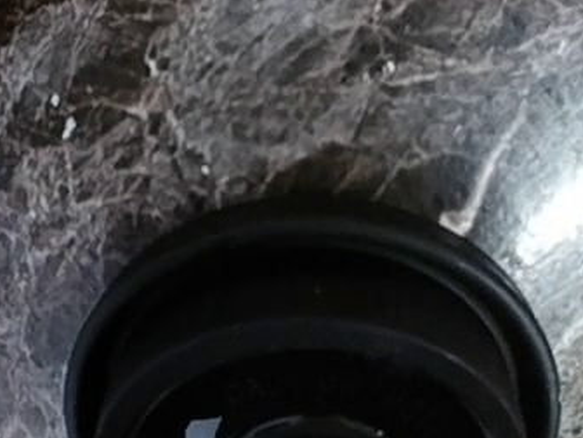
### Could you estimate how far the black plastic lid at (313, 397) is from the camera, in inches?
Roughly 3in.

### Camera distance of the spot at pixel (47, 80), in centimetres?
Roughly 9cm.

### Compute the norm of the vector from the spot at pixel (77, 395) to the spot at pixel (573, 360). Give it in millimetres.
Roughly 88mm.

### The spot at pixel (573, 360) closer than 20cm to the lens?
Yep.

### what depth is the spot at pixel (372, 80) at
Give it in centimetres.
Roughly 9cm.

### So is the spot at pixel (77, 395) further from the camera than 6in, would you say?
Nope.

